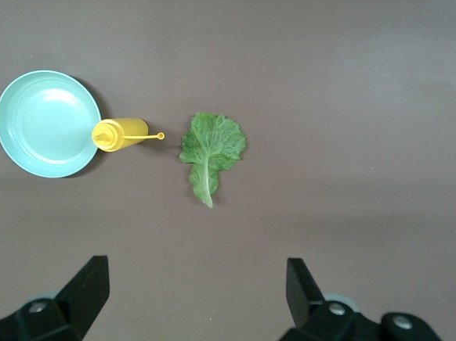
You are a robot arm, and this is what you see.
Cropping away the half of the image without the yellow squeeze bottle at pixel [117, 134], which half would be kept, right or left? left
Reading the image from left to right, which do you come to first, the yellow squeeze bottle at pixel [117, 134] or the leaf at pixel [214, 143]? the yellow squeeze bottle
